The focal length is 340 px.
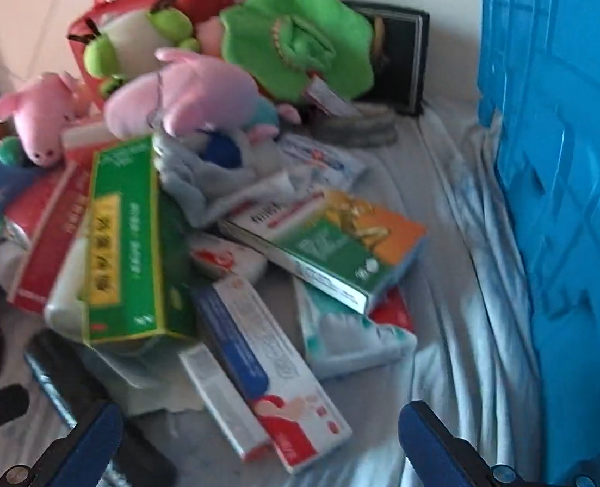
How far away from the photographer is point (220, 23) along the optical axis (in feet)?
1.162

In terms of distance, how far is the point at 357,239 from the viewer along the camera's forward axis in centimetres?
22.2

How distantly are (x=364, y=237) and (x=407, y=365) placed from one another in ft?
0.288

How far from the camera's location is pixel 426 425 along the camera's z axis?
81 mm

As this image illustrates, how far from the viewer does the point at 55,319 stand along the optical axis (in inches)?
7.03

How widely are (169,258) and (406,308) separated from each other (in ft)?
0.512

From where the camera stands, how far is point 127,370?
16.7 centimetres

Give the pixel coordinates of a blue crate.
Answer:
(594,206)

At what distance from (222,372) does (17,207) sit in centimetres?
28.3

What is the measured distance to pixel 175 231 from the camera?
0.223 metres

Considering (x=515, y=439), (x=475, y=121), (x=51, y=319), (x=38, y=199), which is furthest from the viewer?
(x=475, y=121)

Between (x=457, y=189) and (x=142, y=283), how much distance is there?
0.298 m

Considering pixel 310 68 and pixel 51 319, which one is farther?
pixel 310 68

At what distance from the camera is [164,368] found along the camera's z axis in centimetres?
18.7

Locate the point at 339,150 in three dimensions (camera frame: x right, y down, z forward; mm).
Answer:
(42, -99, 346)

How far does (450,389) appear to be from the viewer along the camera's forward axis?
17.6cm

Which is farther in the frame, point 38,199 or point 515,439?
point 38,199

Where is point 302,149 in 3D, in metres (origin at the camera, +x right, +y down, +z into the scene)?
(0.004, -0.099, 0.341)
